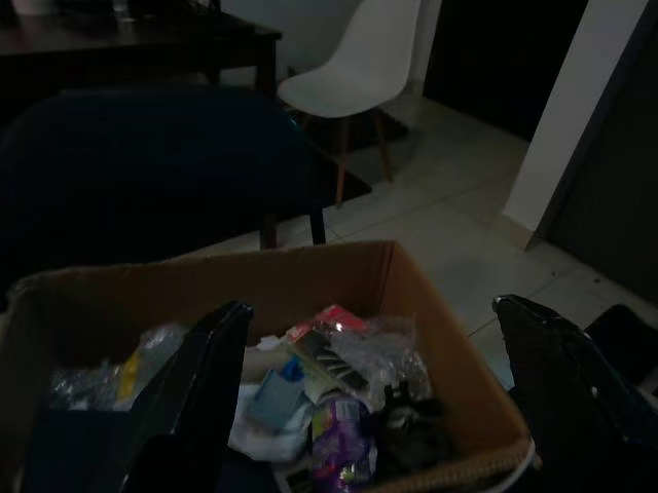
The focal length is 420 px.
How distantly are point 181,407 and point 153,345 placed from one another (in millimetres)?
483

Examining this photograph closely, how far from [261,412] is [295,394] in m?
0.045

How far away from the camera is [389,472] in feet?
1.365

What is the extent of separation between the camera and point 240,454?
16.57 inches

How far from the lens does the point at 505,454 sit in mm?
362

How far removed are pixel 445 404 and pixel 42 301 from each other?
1.535ft

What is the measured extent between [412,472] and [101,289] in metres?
0.396

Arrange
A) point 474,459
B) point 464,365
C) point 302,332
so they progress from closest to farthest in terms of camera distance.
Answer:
1. point 474,459
2. point 464,365
3. point 302,332

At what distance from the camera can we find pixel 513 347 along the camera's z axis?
3.96 inches

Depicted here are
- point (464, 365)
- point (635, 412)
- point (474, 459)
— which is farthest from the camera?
point (464, 365)

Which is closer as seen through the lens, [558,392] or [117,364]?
[558,392]

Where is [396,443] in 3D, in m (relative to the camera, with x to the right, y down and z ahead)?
(0.064, 0.202, 0.431)

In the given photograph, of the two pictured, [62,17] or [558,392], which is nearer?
[558,392]

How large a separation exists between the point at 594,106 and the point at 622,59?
129 millimetres

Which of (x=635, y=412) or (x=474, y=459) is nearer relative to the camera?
(x=635, y=412)

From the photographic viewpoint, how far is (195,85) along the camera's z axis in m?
0.560

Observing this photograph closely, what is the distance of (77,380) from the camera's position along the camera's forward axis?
1.578 feet

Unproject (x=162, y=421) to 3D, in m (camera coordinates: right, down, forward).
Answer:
(-0.027, 0.028, 0.066)

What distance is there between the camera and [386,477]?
16.26 inches

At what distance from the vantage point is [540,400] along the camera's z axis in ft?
0.286

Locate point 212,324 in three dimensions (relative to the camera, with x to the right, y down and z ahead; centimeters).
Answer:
(-2.6, 1.7, 9.0)

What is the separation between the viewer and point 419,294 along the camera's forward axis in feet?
1.727

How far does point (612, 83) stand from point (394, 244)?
3.415 ft
